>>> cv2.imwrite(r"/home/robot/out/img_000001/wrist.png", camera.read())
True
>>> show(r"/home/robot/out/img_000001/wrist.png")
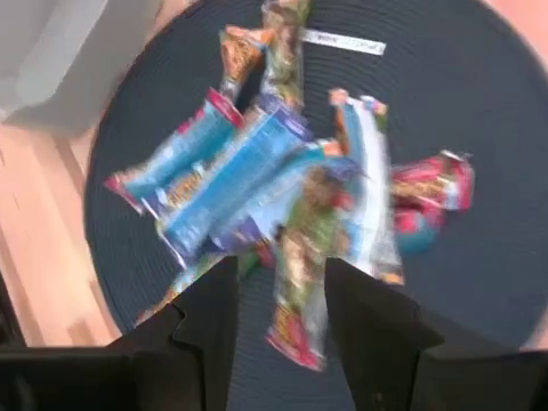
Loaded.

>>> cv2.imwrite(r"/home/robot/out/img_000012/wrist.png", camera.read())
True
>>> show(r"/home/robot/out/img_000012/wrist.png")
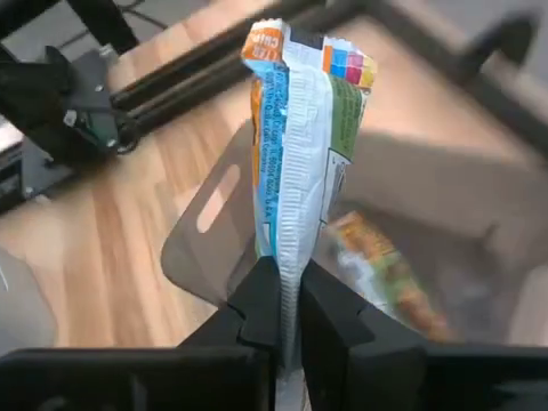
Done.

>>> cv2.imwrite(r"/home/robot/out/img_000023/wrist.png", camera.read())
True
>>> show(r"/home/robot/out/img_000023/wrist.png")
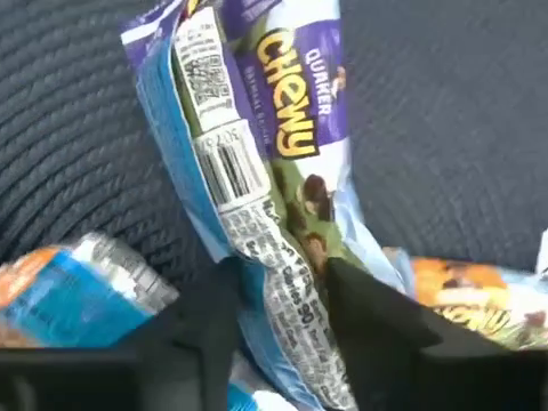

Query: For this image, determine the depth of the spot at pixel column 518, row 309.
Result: 13.3 cm
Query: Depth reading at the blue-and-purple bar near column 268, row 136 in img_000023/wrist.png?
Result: 9.5 cm
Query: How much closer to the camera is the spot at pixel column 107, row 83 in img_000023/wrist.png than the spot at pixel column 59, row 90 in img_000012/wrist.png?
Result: 24.2 cm
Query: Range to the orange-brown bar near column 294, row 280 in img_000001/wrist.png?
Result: 23.9 cm
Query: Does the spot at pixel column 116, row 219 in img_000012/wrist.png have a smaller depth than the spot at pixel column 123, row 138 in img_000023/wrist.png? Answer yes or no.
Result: no
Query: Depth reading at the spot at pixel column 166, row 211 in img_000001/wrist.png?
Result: 27.9 cm
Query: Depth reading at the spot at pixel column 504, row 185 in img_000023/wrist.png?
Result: 15.0 cm
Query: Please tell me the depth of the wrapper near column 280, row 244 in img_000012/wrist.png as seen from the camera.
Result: 9.8 cm
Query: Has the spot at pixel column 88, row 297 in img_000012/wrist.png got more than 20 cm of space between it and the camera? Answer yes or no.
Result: yes
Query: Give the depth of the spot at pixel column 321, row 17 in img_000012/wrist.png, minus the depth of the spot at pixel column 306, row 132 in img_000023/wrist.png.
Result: 31.7 cm
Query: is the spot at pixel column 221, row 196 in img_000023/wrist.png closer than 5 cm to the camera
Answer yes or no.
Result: no
